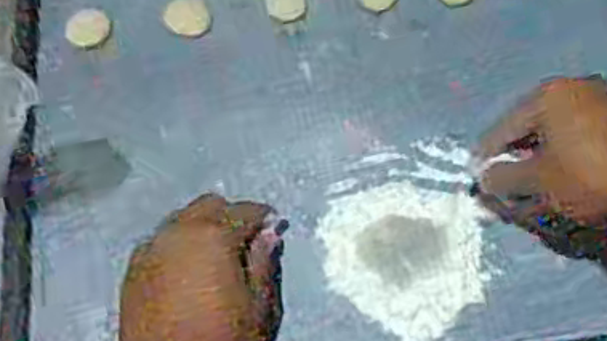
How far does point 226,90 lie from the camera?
2.391 feet

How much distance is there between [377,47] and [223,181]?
16.7cm

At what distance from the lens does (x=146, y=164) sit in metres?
0.699

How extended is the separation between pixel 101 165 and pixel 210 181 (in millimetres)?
81

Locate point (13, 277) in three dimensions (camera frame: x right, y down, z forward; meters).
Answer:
(-0.191, 0.071, 0.635)

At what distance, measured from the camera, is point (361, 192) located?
673mm

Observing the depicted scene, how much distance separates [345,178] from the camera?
2.234ft

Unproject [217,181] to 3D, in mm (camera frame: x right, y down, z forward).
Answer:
(-63, 8, 687)

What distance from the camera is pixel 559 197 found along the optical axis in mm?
642

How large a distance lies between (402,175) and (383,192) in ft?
0.068

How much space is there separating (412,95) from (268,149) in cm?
12.0

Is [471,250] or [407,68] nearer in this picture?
[471,250]

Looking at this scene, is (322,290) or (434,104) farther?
(434,104)

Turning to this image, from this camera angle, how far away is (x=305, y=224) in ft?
2.168

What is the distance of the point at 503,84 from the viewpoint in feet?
2.319

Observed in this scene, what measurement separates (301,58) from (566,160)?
229 millimetres

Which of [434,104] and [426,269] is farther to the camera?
[434,104]

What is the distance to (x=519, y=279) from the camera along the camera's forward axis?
2.080ft

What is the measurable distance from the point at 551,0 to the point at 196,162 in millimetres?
316

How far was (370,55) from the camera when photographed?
0.732m

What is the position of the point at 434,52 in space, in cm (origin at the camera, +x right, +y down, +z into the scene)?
(10.6, -9.6, 72.7)
